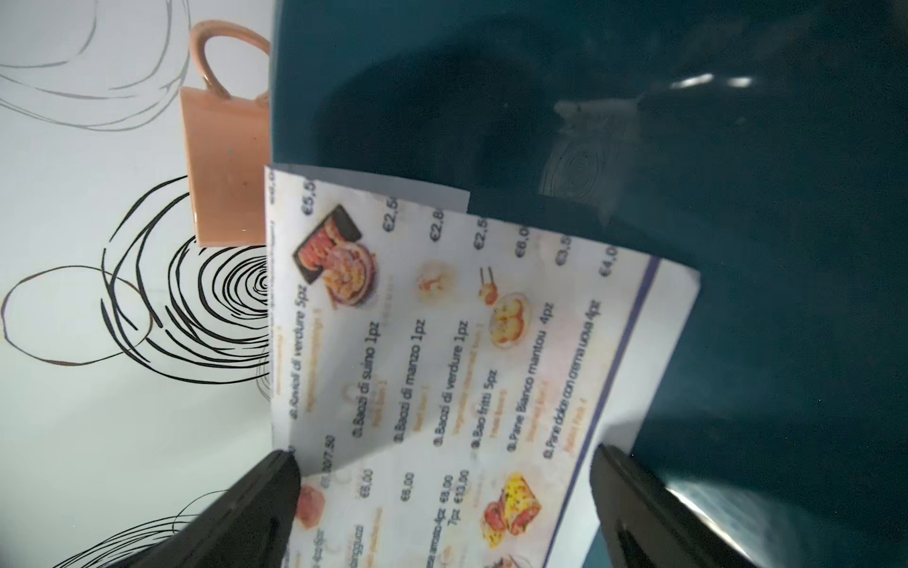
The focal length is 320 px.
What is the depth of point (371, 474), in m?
0.092
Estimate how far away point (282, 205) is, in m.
0.075
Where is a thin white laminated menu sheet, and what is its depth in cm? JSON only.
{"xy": [474, 344], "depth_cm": 8.4}
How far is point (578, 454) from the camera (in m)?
0.091
